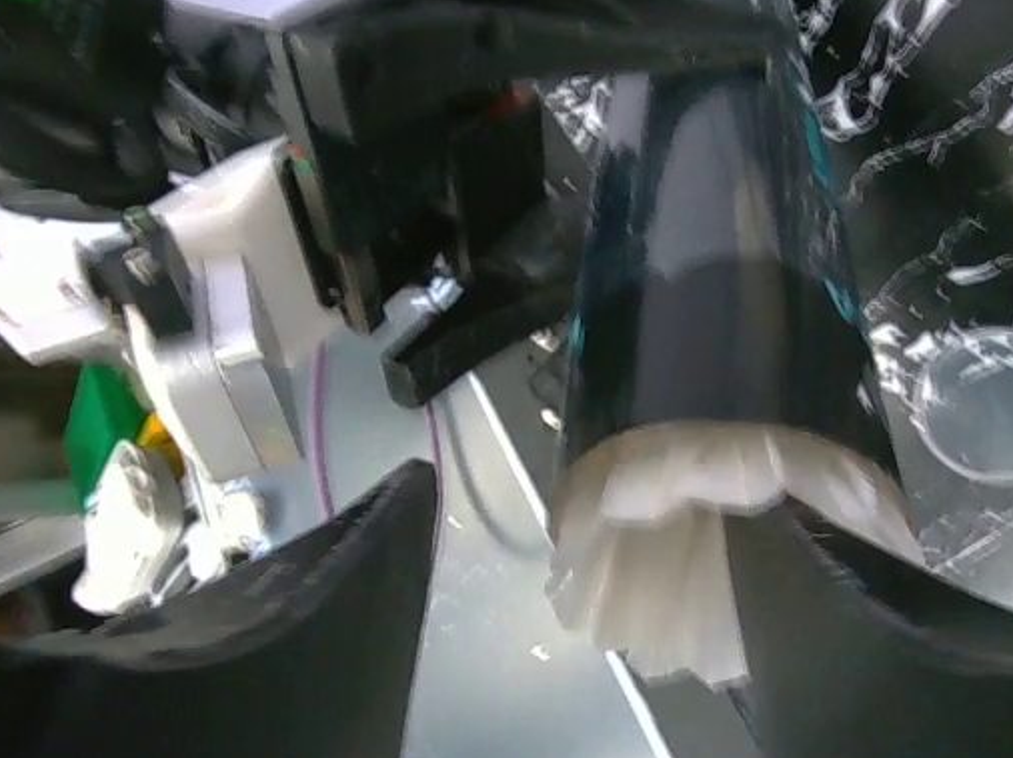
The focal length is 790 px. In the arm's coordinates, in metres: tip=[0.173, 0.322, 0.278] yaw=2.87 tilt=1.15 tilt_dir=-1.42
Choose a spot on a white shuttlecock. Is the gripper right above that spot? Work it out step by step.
White shuttlecock: pixel (639, 579)
Going straight down, the gripper lands at: (995, 468)
Error right in the picture ≈ 0.014 m (as if seen from straight overhead; perspective puts the point's pixel left of the landing spot)
Error up in the picture ≈ -0.018 m
Picture right, in the arm's axes = (cos(yaw), sin(yaw)) = (cos(2.87), sin(2.87)) = (-0.963, 0.268)
Picture up, in the arm's axes = (-sin(yaw), cos(yaw)) = (-0.268, -0.963)
Move = error right · picture right + error up · picture up = 0.014 · (-0.963, 0.268) + (-0.018) · (-0.268, -0.963) = (-0.009, 0.021) m
New position = tip + move = (0.173, 0.322) + (-0.009, 0.021) = (0.164, 0.343) m
Distance to move = √((-0.009)² + 0.021²) = 0.023 m
Lined up (within 0.02 m)? 0.023 ≥ 0.02, so no
